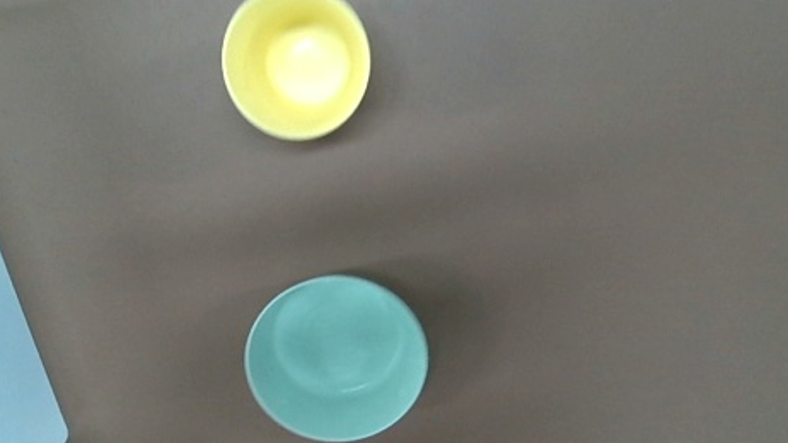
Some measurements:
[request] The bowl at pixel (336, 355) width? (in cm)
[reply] I'd say 12.7 cm.
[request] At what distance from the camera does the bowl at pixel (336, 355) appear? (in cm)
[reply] Approximately 48.8 cm.
